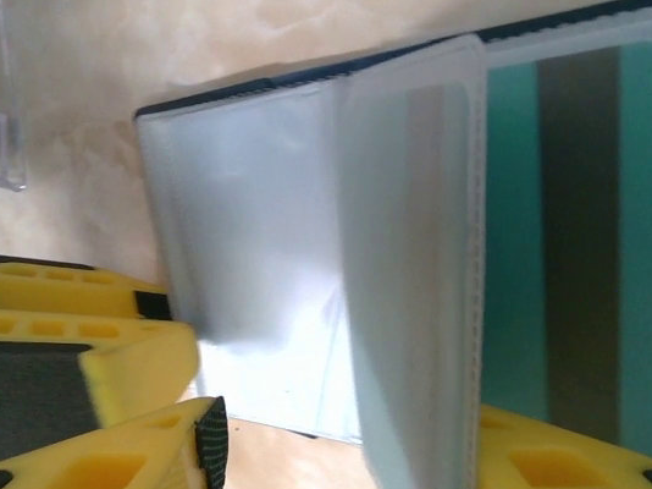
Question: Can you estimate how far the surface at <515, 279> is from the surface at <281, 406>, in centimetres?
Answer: 9 cm.

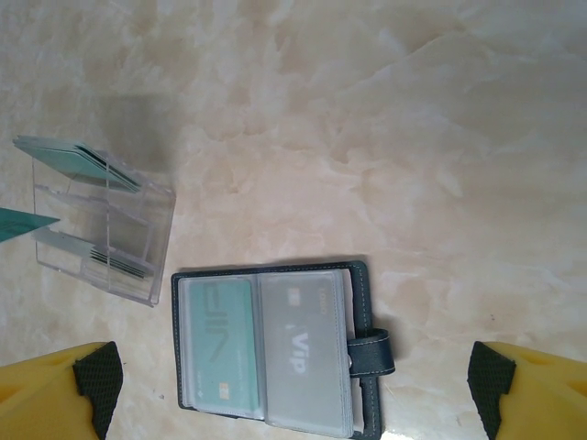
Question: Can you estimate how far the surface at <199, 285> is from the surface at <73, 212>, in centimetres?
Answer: 19 cm.

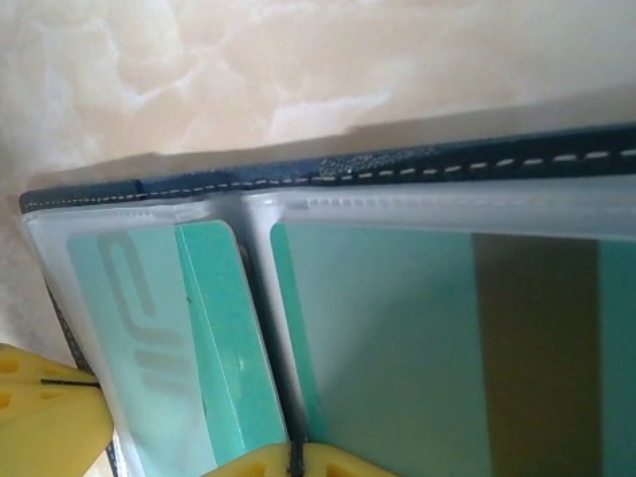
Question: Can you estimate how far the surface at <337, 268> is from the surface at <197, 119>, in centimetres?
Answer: 4 cm.

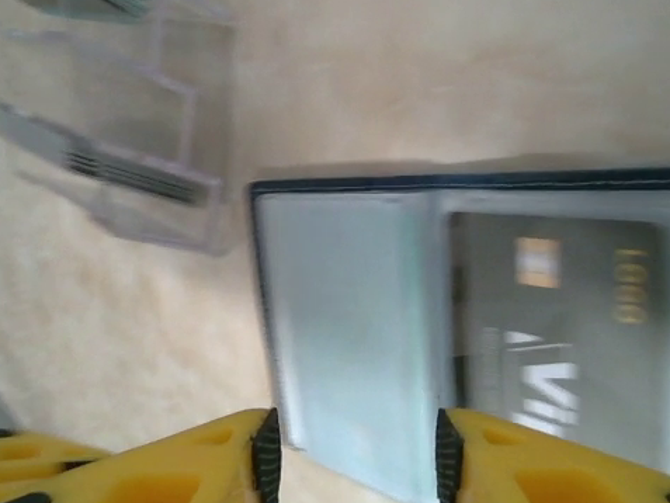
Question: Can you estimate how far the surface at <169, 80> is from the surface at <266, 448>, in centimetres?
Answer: 19 cm.

